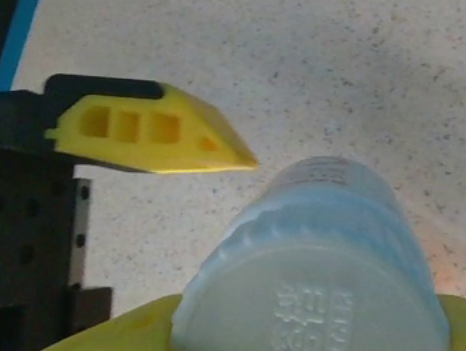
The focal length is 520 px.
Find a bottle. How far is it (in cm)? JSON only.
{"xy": [312, 332], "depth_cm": 7.3}
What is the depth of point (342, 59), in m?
0.354
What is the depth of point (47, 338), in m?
0.182
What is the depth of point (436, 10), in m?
0.317
